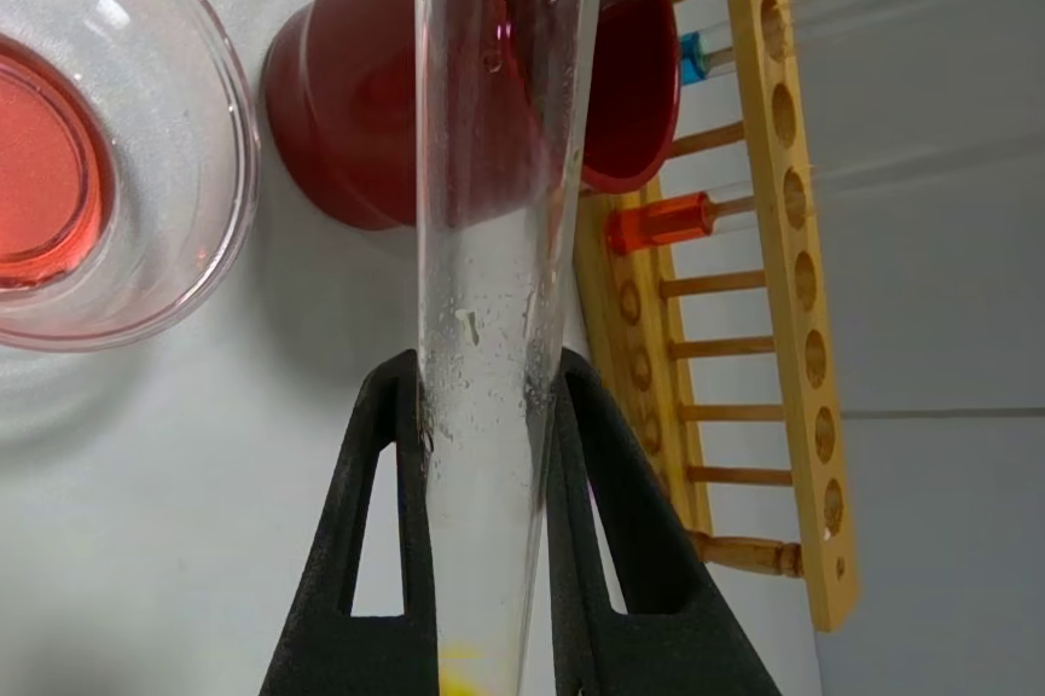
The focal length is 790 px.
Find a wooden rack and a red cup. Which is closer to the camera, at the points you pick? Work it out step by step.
Wooden rack: pixel (631, 286), depth ~ 34.4 cm
Red cup: pixel (341, 51), depth ~ 19.3 cm
Compare the depths: 19.3 < 34.4
Answer: red cup
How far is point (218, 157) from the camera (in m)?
0.213
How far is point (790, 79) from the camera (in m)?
0.279
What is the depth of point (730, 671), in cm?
11.0
